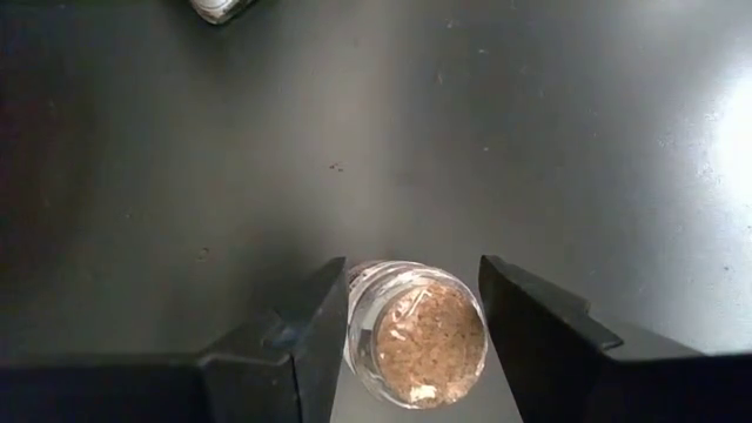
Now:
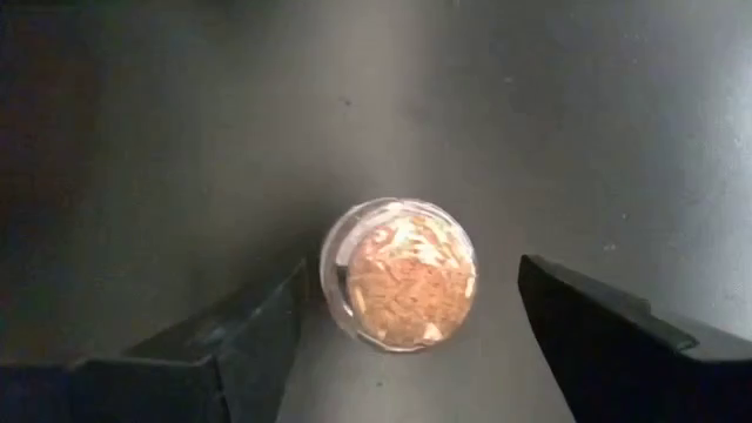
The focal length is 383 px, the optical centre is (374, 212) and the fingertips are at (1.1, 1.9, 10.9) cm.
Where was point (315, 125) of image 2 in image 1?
[306, 188]
